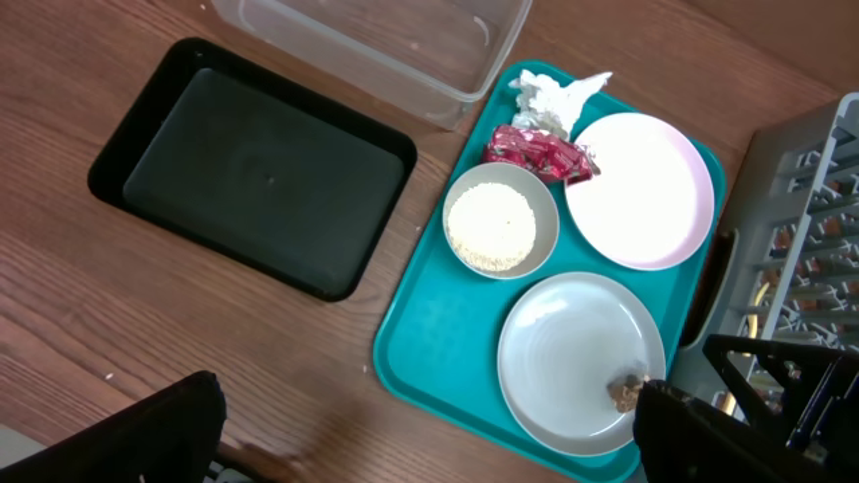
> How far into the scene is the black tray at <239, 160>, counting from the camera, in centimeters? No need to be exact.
Maybe 46 cm.
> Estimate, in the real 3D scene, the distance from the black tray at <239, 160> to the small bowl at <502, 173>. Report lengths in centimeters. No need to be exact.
It's about 28 cm.
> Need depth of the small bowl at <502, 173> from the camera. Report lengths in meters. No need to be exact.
I'd estimate 0.46 m.
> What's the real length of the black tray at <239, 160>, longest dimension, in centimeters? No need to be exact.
Maybe 27 cm.
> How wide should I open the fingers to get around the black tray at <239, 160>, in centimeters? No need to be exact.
About 19 cm.
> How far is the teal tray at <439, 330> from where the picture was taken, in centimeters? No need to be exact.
I'd estimate 45 cm.
